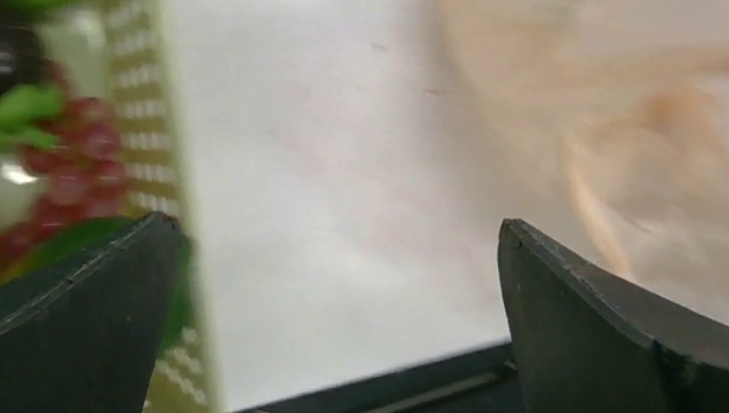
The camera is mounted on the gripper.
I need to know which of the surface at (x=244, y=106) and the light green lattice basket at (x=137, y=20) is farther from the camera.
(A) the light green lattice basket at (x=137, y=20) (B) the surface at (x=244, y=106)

B

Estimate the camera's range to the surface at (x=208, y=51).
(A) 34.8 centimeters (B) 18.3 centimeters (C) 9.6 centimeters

A

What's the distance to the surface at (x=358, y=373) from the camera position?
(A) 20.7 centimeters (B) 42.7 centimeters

B

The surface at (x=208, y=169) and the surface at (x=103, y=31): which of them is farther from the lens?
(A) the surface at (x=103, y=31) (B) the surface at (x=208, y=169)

B

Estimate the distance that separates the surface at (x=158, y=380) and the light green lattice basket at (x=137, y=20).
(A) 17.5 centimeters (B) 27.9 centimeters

A

